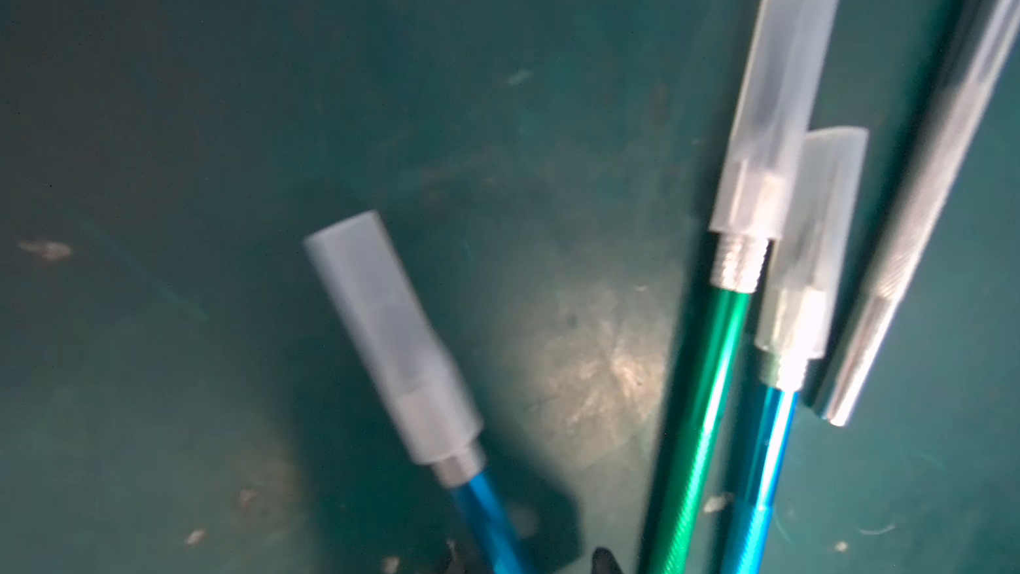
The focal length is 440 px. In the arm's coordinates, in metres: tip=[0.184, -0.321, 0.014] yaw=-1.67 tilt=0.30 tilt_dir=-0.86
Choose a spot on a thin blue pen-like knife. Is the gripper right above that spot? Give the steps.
Thin blue pen-like knife: pixel (487, 520)
Going straight down, the gripper lands at: (527, 550)
Offset right in the image ~ -0.008 m
Offset up in the image ~ 0.009 m
Image right, in the arm's axes = (cos(yaw), sin(yaw)) = (cos(-1.67), sin(-1.67)) = (-0.099, -0.995)
Image up, in the arm's axes = (-sin(yaw), cos(yaw)) = (0.995, -0.099)
Move = offset right * image right + offset up * image up = -0.008 * (-0.099, -0.995) + 0.009 * (0.995, -0.099) = (0.010, 0.007) m
Goal = tip + move = (0.184, -0.321) + (0.010, 0.007) = (0.194, -0.314) m
Length of the move = sqrt(0.010**2 + 0.007**2) = 0.012 m
Lined up (within 0.02 m)? 0.012 < 0.02, so yes
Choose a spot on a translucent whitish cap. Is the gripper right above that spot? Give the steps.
Translucent whitish cap: pixel (391, 340)
Going straight down, the gripper lands at: (527, 550)
Offset right in the image ~ -0.025 m
Offset up in the image ~ 0.046 m
Image right, in the arm's axes = (cos(yaw), sin(yaw)) = (cos(-1.67), sin(-1.67)) = (-0.099, -0.995)
Image up, in the arm's axes = (-sin(yaw), cos(yaw)) = (0.995, -0.099)
Move = offset right * image right + offset up * image up = -0.025 * (-0.099, -0.995) + 0.046 * (0.995, -0.099) = (0.048, 0.020) m
Goal = tip + move = (0.184, -0.321) + (0.048, 0.020) = (0.232, -0.301) m
Length of the move = sqrt(0.048**2 + 0.020**2) = 0.052 m
Lined up (within 0.02 m)? 0.052 >= 0.02, so no
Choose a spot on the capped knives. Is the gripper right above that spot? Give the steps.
Capped knives: pixel (698, 429)
Going straight down, the gripper lands at: (527, 550)
Offset right in the image ~ 0.037 m
Offset up in the image ~ 0.025 m
Image right, in the arm's axes = (cos(yaw), sin(yaw)) = (cos(-1.67), sin(-1.67)) = (-0.099, -0.995)
Image up, in the arm's axes = (-sin(yaw), cos(yaw)) = (0.995, -0.099)
Move = offset right * image right + offset up * image up = 0.037 * (-0.099, -0.995) + 0.025 * (0.995, -0.099) = (0.021, -0.039) m
Goal = tip + move = (0.184, -0.321) + (0.021, -0.039) = (0.205, -0.360) m
Length of the move = sqrt(0.021**2 + (-0.039)**2) = 0.044 m
Lined up (within 0.02 m)? 0.044 >= 0.02, so no
